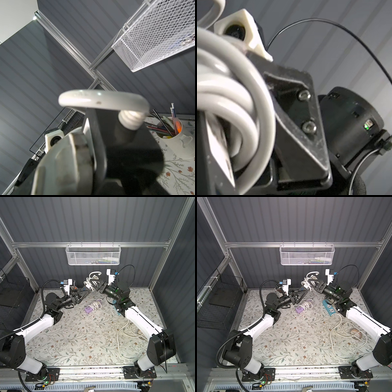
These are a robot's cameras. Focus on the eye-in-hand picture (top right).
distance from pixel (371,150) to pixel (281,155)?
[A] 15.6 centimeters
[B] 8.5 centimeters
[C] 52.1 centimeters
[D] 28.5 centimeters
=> A
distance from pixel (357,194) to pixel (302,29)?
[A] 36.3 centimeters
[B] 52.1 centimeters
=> B
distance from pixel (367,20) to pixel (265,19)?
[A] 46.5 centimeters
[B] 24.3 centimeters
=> B
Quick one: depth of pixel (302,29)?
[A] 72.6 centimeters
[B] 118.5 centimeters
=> A
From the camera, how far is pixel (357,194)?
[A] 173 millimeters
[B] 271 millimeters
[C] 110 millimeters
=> B
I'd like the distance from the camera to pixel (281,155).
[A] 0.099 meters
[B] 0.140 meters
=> B
